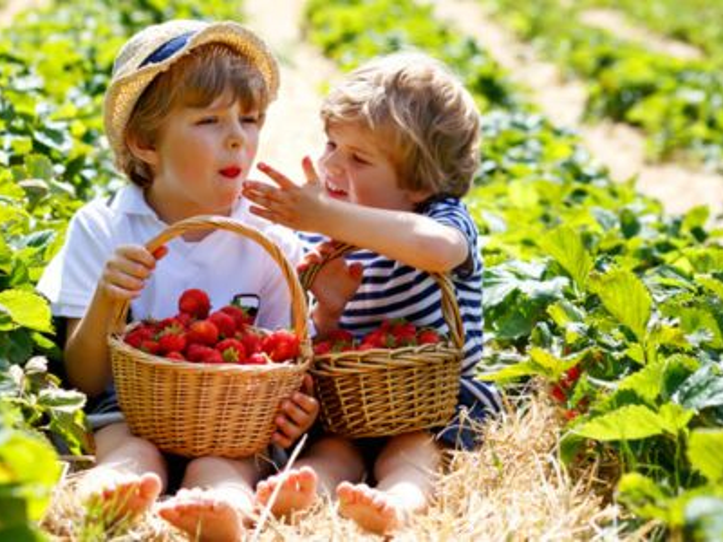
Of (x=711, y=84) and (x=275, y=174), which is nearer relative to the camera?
(x=275, y=174)

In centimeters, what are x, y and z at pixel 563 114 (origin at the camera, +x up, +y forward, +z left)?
(157, 1266, -203)

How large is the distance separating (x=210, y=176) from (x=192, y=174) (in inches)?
2.2

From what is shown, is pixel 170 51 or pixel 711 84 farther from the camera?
pixel 711 84

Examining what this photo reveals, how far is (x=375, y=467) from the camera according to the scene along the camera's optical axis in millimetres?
3552

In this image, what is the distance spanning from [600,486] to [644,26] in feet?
62.0

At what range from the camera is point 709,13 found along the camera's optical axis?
2343 centimetres

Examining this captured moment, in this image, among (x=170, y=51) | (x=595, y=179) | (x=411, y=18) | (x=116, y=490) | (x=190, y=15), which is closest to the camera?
(x=116, y=490)

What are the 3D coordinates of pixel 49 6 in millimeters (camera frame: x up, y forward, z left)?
(2347, 11403, 2758)

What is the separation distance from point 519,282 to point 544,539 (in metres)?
1.29

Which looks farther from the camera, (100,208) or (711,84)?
(711,84)

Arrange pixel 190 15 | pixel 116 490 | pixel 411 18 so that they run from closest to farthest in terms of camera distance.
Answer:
pixel 116 490 → pixel 190 15 → pixel 411 18

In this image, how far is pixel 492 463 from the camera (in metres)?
3.41

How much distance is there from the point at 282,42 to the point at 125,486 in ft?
38.6

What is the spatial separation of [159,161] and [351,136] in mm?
566

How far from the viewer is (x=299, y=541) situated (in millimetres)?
2989

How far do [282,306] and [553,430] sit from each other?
919 millimetres

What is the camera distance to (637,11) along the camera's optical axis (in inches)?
877

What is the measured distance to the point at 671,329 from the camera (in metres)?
3.18

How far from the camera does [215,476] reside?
126 inches

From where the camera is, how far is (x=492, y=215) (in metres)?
5.15

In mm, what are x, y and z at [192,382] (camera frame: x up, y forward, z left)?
(-270, 3101, 409)

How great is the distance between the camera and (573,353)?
11.2 ft
